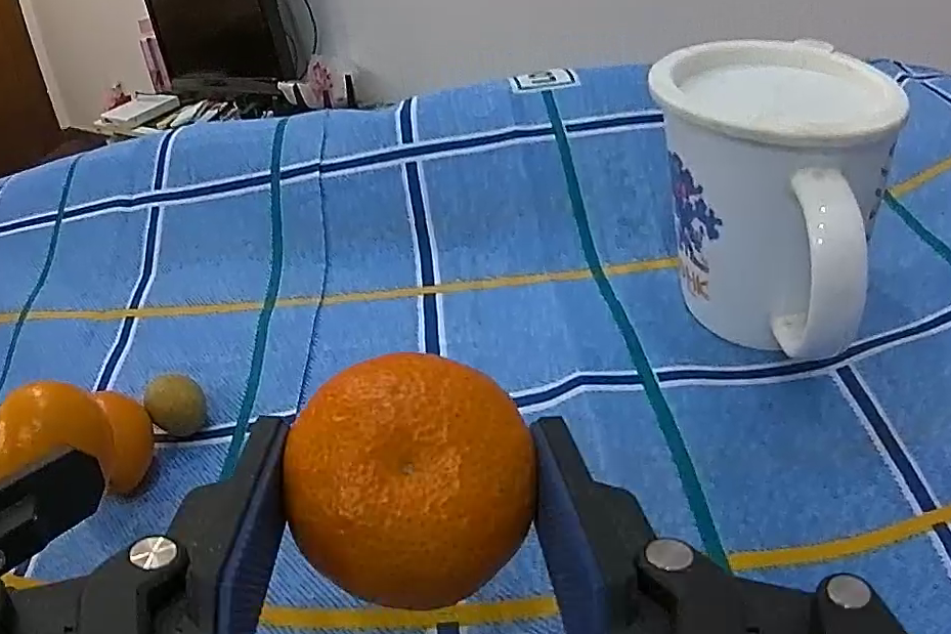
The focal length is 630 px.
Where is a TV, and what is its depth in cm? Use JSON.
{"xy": [213, 6], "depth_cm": 178.6}
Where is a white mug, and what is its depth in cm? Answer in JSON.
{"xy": [782, 135], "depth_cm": 15.9}
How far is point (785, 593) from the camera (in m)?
0.07
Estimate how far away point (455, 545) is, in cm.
9.4
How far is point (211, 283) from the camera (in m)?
0.31
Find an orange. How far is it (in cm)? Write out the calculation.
Position in the image: (412, 454)
Opposite edges: (284, 481), (534, 481)
Apparent size = 534 - 284 = 250 px
Physical size: about 4.3 cm
Depth = focal length * physical size / apparent size = 630 * 4.3 / 250 = 10.8 cm
